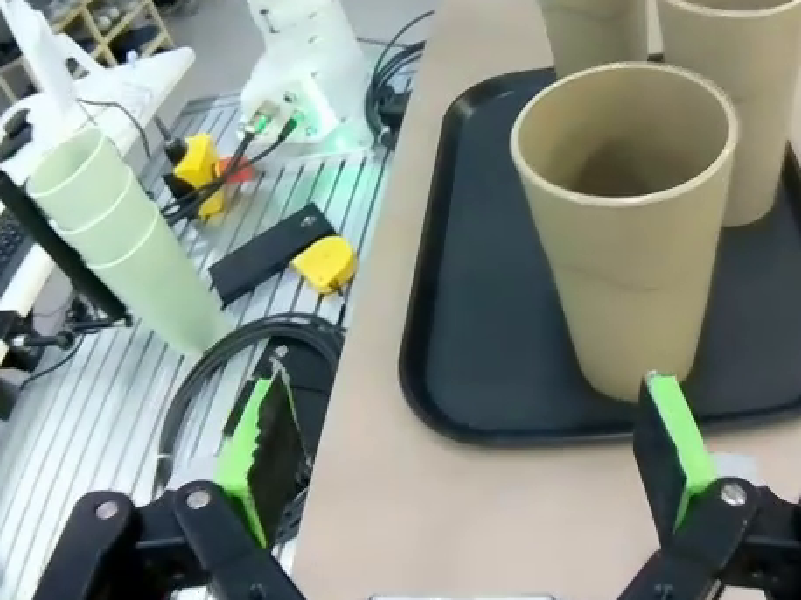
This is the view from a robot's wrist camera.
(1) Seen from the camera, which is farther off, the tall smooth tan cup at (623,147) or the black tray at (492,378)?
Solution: The black tray
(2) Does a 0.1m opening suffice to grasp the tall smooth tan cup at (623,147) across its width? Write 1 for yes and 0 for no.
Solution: 1
